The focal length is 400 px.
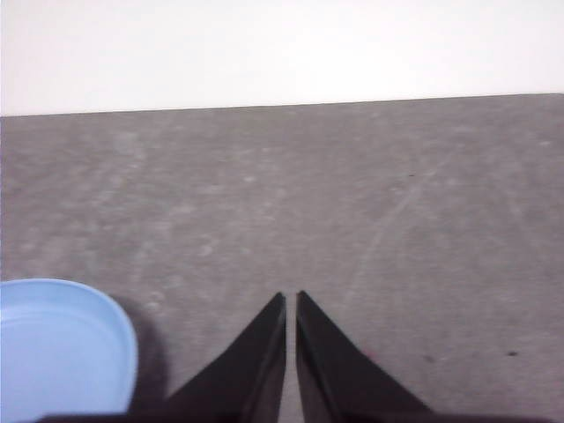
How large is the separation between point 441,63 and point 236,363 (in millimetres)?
674

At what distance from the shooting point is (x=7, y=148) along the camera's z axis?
573mm

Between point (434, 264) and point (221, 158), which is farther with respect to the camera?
point (221, 158)

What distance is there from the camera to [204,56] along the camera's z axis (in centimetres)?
66.1

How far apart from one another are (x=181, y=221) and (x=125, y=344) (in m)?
0.166

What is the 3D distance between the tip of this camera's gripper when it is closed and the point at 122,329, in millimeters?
173

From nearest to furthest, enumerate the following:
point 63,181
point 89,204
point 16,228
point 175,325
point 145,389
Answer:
point 145,389
point 175,325
point 16,228
point 89,204
point 63,181

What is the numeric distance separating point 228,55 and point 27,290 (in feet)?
1.621

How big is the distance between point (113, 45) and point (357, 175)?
0.472 m

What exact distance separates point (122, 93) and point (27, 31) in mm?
167

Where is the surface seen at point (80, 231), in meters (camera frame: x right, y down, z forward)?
(-0.202, 0.020, 0.386)

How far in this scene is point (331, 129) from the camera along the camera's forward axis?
1.967 feet

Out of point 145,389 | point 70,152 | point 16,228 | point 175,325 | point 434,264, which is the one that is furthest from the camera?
point 70,152

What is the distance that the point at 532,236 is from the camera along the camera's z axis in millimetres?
354

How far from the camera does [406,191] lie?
1.413 ft

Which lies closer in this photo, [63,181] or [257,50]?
[63,181]

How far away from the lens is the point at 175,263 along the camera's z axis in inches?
13.37

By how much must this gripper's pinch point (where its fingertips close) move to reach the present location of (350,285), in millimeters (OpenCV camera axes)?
(47, 29, 187)

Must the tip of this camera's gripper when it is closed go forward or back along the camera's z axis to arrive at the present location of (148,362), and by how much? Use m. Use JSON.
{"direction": "forward", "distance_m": 0.135}

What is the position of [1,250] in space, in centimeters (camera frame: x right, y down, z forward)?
(-26.3, 3.7, 36.4)

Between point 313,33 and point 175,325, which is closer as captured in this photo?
point 175,325

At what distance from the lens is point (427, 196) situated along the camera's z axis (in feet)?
1.378

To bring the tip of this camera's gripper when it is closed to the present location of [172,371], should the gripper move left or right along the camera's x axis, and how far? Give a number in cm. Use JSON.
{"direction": "left", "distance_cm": 7.4}

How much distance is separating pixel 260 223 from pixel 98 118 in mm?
439

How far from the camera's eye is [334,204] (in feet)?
1.353

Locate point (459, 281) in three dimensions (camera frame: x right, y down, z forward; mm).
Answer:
(132, 55, 309)

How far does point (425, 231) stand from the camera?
0.367 m
